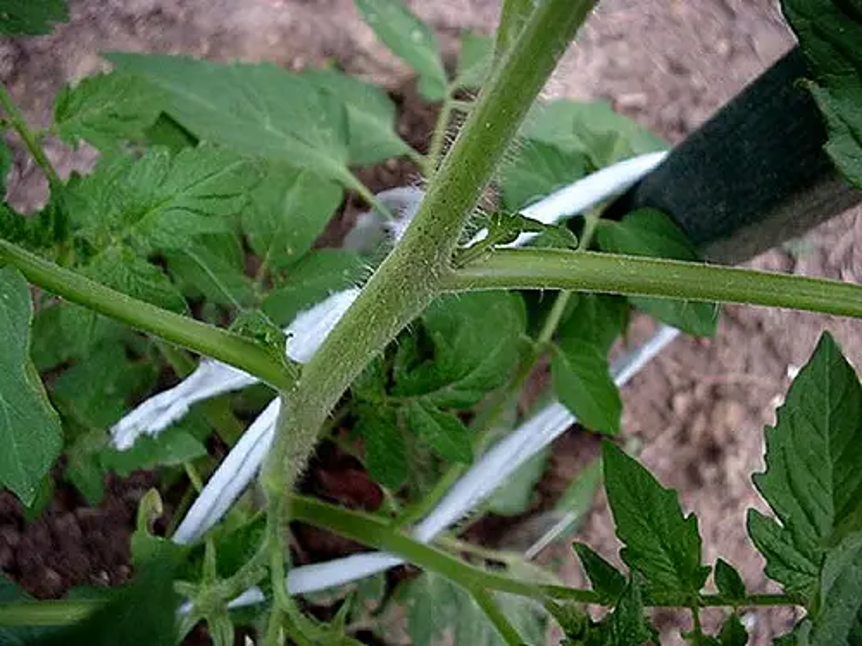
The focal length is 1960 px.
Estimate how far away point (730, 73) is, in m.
0.677
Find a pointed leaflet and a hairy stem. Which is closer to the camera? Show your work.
Pointed leaflet: at (252, 109), depth ~ 55.6 cm
Hairy stem: at (476, 576), depth ~ 47.9 cm
Comparison: 47.9 < 55.6
Answer: hairy stem
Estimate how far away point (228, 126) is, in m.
0.551
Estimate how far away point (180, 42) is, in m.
0.644
